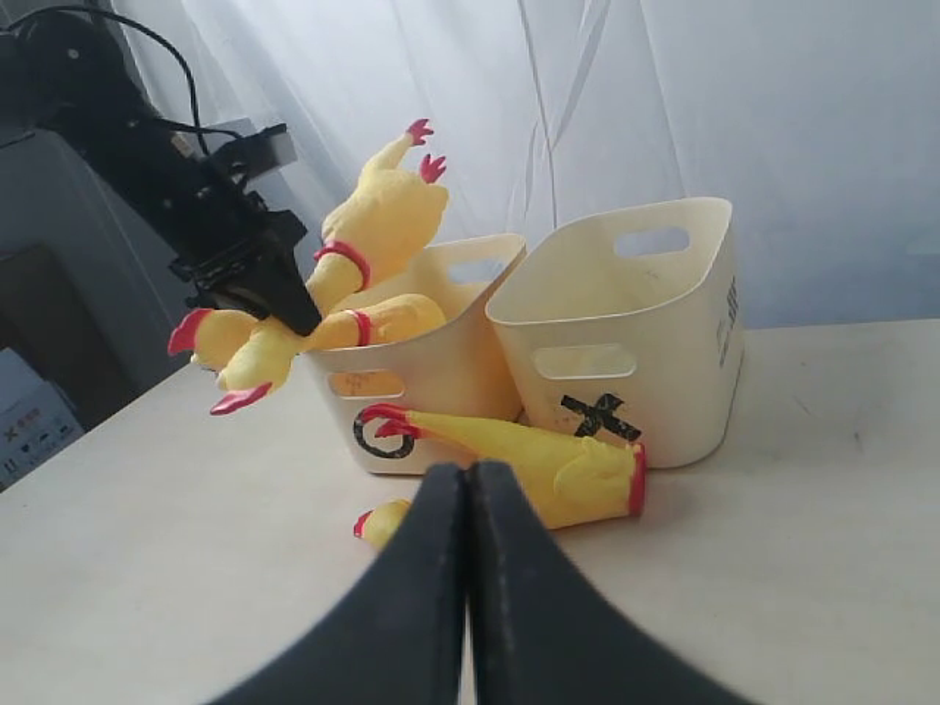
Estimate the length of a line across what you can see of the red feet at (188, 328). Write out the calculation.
Real span ≈ 3.7 cm
Edge pixels: (177, 353), (198, 309)
Span in the image = sqrt((198 - 177)^2 + (353 - 309)^2) = 49 px
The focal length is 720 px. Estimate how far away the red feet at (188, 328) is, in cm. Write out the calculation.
Distance from the camera = focal length * real span / span in the image = 720 * 3.7 / 49 = 54.4 cm
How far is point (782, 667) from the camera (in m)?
0.39
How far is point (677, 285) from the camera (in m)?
0.72
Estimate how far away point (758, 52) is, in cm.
71.6
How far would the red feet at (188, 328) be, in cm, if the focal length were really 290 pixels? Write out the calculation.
Distance from the camera = focal length * real span / span in the image = 290 * 3.7 / 49 = 21.9 cm
